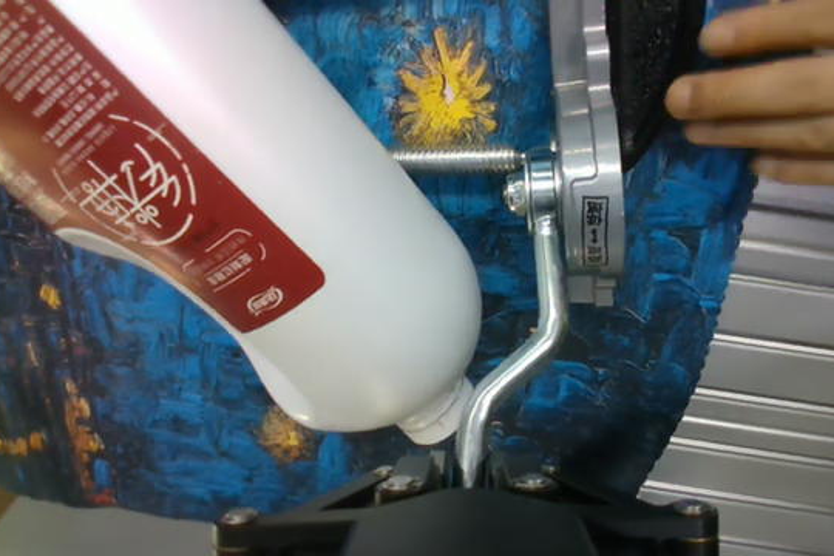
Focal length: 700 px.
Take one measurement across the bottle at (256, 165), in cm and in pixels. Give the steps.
True size ≈ 9.0 cm
Endpoints: (167, 280), (325, 78)
Size in the image = √((325 - 167)² + (280 - 78)²) = 256 px
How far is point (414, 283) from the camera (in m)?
0.258
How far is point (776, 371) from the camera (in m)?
0.384
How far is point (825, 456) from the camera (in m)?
0.412
